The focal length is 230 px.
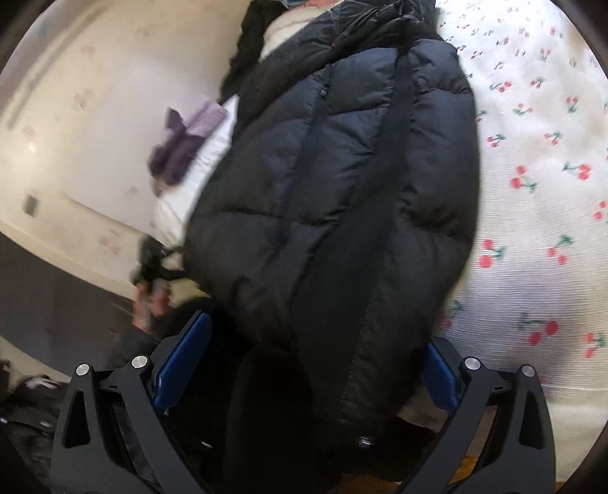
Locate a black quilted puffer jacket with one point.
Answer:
(334, 198)

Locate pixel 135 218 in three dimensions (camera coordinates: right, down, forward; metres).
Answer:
(-0.643, -0.111, 0.736)

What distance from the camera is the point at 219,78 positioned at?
2.935 feet

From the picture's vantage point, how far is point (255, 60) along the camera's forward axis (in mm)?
783

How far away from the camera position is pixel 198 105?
33.76 inches

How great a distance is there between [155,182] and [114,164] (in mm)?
263

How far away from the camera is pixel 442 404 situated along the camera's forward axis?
2.46 inches

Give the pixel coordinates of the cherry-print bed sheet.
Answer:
(540,190)

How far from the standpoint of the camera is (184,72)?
2.558ft

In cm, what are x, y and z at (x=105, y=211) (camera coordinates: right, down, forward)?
(-75.4, -13.4, 65.2)

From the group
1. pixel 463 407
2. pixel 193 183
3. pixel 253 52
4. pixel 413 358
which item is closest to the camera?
pixel 463 407

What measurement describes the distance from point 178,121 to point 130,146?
0.247 m

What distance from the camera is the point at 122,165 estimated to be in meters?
0.681

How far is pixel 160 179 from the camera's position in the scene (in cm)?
63.9

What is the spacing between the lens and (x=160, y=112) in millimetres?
752

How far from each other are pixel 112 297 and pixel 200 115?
2.996m

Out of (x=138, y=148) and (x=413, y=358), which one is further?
(x=138, y=148)

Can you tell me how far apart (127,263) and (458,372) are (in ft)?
3.239

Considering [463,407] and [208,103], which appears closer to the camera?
[463,407]
